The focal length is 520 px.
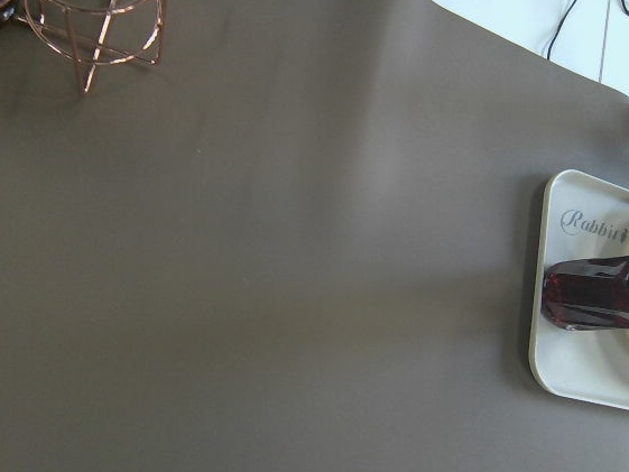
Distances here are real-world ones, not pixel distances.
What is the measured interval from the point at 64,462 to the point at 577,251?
1.617 ft

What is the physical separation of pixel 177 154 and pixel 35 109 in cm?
10.6

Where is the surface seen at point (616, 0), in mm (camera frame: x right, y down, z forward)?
(438, -342, 776)

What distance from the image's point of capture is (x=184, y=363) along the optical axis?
38.3 centimetres

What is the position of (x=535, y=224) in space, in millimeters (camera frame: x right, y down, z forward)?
(217, -11, 520)

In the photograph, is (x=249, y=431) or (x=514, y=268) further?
(x=514, y=268)

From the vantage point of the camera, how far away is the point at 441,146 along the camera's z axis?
19.58 inches

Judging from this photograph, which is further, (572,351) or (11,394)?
(572,351)

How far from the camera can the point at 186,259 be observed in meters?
0.397

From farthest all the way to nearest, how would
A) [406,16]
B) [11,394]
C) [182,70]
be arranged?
[406,16] → [182,70] → [11,394]

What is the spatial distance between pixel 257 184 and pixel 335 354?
0.504ft

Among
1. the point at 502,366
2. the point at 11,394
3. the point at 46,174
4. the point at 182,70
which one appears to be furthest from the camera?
the point at 502,366

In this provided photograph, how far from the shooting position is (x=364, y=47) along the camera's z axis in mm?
487

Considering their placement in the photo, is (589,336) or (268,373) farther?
(589,336)

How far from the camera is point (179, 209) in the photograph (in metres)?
0.402

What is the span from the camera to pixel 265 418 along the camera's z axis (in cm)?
39.6

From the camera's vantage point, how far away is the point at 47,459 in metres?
0.342

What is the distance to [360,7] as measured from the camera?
19.40 inches

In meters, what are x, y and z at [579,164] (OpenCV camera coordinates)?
(0.275, -0.075, 0.553)

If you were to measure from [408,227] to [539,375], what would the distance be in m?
0.182

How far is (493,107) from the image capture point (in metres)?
0.527

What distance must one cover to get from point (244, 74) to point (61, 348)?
259 millimetres

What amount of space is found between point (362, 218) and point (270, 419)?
18.4 centimetres
